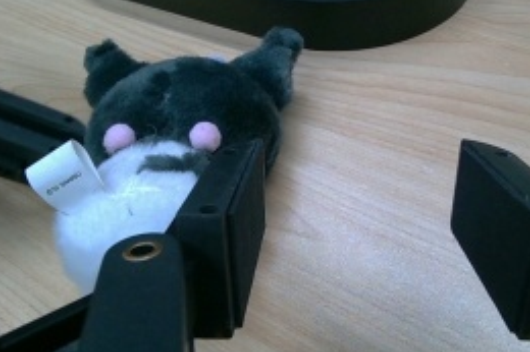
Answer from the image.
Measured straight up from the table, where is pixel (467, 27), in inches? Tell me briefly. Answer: It's 0.0 in up.
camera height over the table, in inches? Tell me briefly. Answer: It's 5.7 in up.
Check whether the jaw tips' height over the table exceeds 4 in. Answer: no
